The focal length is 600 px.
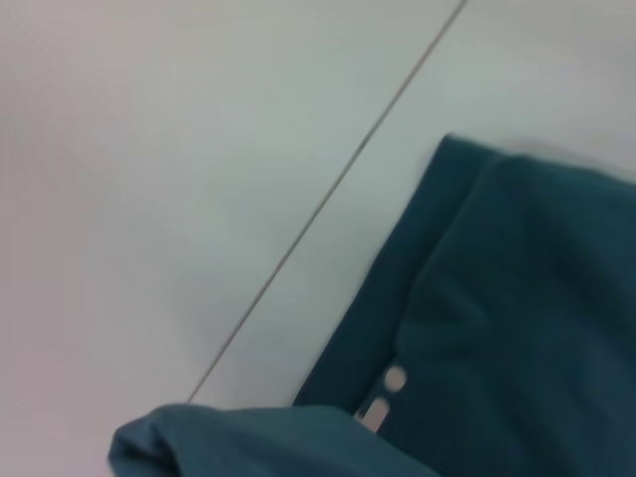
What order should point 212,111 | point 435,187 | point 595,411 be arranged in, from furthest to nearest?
point 212,111 → point 435,187 → point 595,411

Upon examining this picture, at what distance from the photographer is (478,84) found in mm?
454

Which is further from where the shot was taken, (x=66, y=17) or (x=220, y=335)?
(x=66, y=17)

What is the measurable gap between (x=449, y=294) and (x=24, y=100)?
0.479 metres

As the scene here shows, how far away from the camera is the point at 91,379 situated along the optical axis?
478 mm

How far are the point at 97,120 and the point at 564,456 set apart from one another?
48.0 centimetres

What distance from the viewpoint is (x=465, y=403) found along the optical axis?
1.233 ft

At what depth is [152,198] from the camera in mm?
524

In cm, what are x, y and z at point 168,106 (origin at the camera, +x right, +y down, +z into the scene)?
(-13.0, -12.4, 55.5)

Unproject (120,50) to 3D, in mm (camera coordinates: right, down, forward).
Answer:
(-188, -190, 604)

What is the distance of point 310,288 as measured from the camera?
44.1 cm

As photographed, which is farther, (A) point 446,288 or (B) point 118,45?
(B) point 118,45

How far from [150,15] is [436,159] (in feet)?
1.127

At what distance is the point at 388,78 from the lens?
0.484m

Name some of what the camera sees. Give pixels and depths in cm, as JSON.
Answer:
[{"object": "flat shirt", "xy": [527, 299], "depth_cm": 38.5}]

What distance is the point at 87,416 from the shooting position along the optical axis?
1.536 feet

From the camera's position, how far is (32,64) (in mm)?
640

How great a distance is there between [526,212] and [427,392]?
136 millimetres
